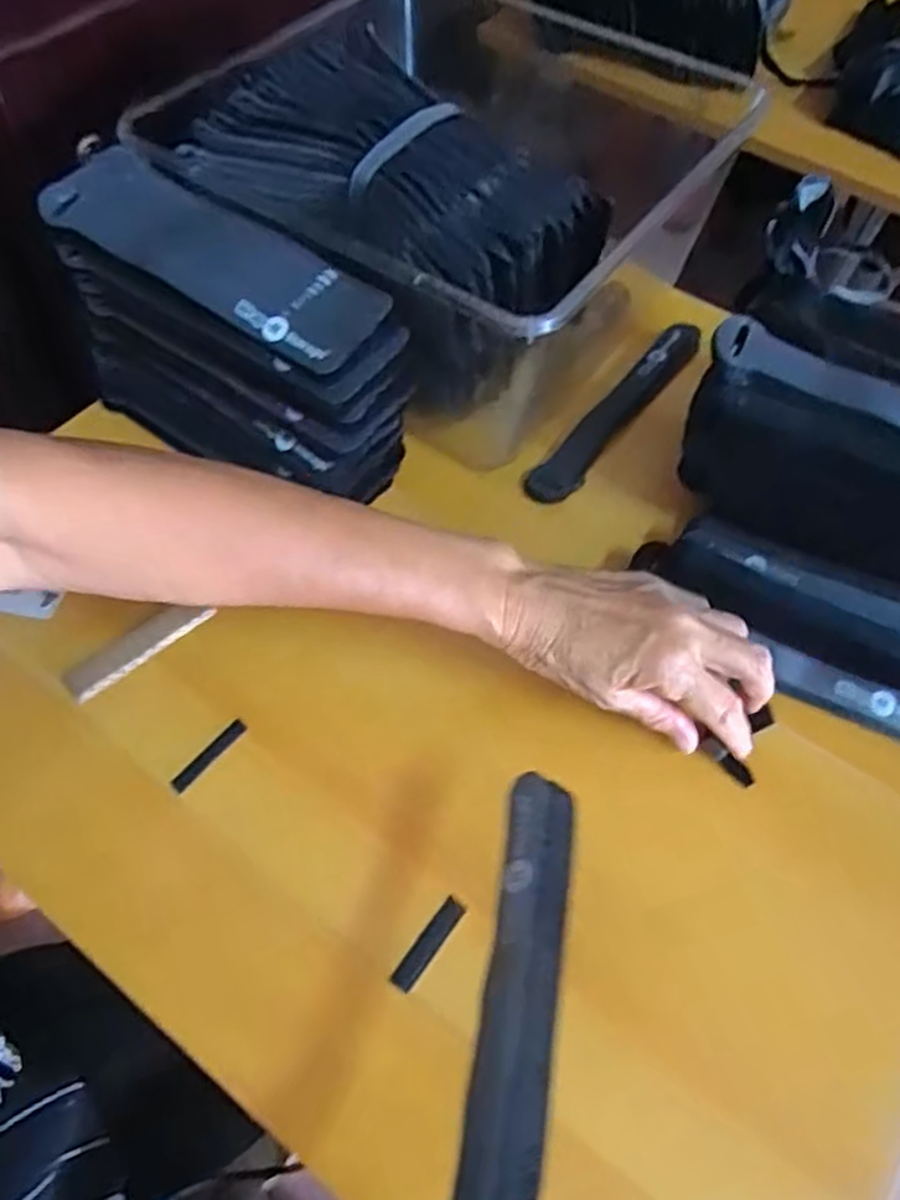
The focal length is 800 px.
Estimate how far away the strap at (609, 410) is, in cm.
54.4
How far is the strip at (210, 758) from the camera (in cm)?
41.5
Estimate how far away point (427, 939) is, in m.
0.365
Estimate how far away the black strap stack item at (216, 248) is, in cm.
43.1
